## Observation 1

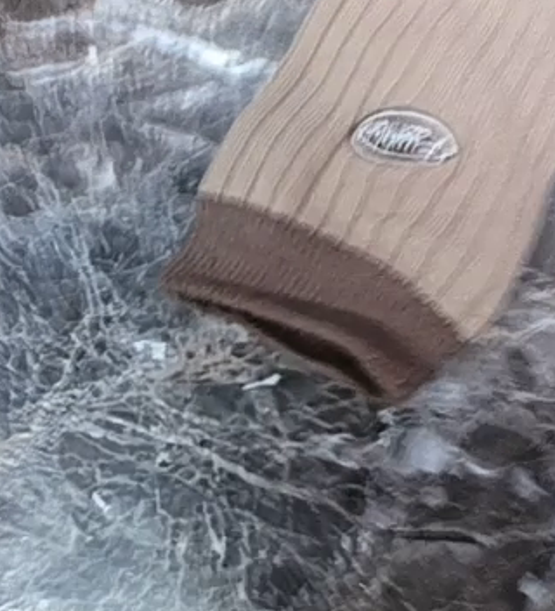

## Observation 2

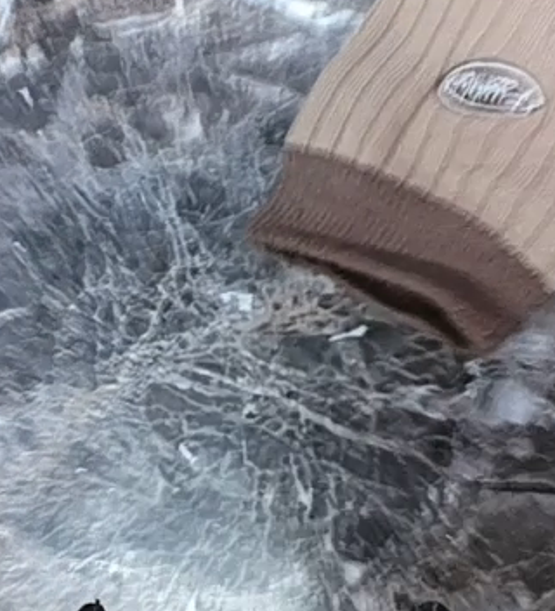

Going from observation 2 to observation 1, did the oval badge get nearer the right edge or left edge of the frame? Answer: left edge
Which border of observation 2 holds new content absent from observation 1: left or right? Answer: left
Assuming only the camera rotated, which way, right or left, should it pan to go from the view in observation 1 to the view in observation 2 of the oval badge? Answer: left
